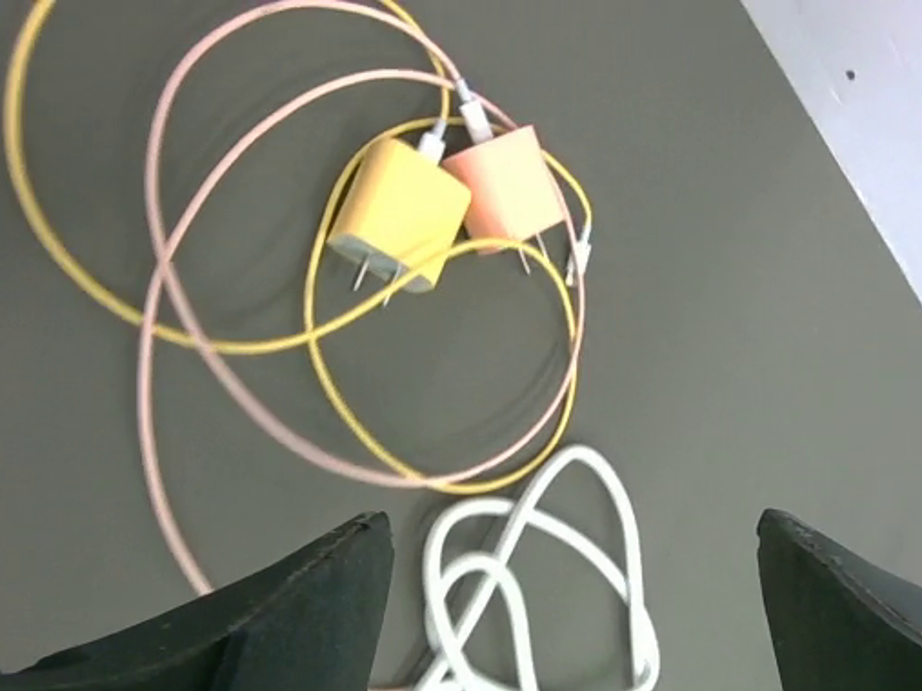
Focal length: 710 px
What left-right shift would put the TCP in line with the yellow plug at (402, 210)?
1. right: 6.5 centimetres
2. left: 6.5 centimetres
2

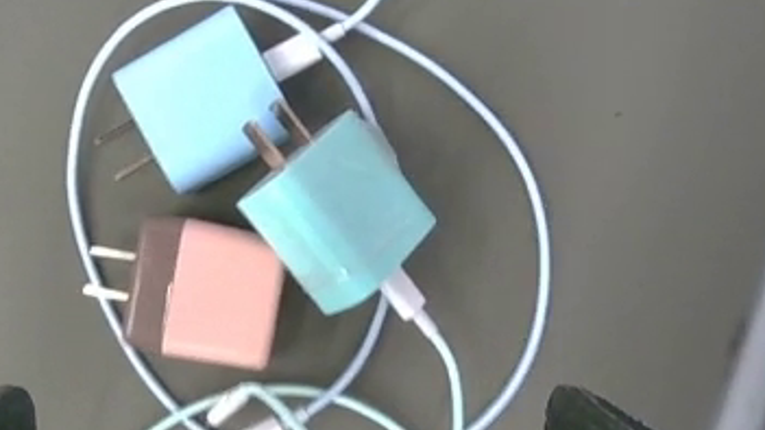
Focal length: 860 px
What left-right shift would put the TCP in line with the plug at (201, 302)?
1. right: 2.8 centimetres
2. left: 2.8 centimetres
2

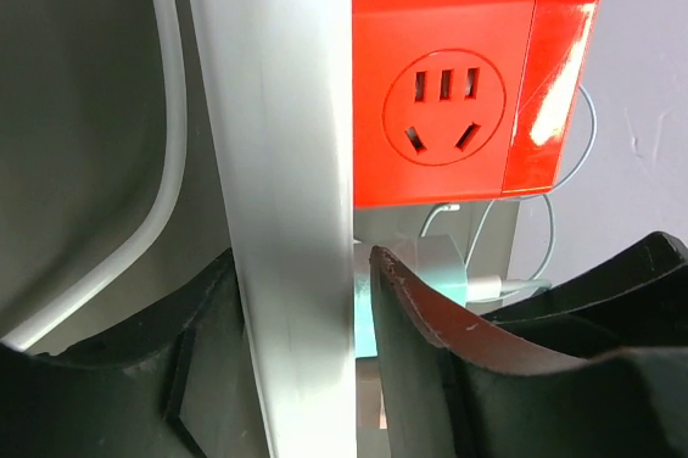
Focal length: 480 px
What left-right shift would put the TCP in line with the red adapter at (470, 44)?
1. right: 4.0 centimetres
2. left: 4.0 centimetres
1

